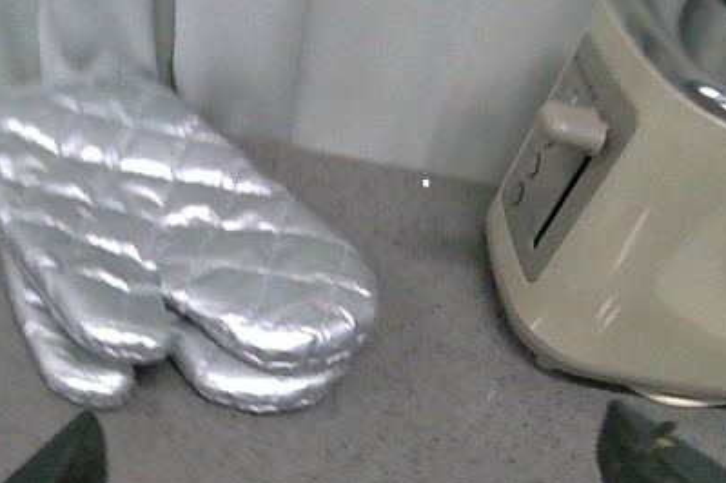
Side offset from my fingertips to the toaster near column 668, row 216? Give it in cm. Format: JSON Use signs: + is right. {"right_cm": 16.7}
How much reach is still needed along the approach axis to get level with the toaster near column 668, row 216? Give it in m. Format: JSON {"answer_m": 0.216}
